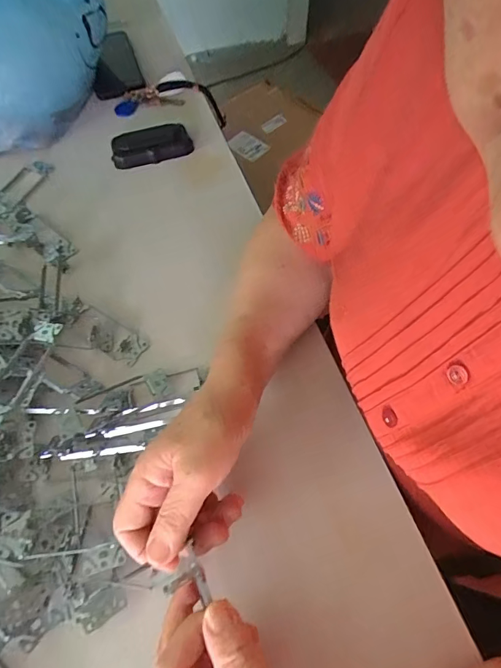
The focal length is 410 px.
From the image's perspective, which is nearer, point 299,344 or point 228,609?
point 228,609

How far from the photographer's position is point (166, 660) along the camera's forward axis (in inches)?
9.49

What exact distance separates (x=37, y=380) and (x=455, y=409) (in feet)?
1.119

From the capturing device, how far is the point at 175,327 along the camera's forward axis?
0.456 m

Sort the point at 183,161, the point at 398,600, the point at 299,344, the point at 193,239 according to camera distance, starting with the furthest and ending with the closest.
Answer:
the point at 193,239, the point at 183,161, the point at 299,344, the point at 398,600

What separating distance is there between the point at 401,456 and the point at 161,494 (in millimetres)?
174

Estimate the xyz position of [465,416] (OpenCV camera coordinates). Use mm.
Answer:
(132, 50, 251)

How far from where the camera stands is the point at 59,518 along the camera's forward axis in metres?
0.344

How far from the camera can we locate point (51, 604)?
0.321 metres

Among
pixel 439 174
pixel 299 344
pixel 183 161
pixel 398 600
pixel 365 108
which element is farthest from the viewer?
pixel 183 161

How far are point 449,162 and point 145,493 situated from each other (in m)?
0.285

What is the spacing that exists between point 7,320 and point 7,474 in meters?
0.148

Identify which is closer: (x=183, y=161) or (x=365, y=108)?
(x=365, y=108)

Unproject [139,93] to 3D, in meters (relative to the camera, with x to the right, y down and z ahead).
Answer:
(-0.167, -0.360, 0.615)

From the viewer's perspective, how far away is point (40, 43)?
1.824 feet

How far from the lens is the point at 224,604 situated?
255mm

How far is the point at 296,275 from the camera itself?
385mm

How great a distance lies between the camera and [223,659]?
23.4 cm

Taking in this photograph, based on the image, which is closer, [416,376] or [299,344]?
[416,376]

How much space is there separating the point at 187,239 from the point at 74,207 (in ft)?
0.567

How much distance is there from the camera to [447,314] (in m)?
0.245

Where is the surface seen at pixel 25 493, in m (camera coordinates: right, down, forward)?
(-0.197, 0.140, 0.360)

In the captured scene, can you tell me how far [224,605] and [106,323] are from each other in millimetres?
289
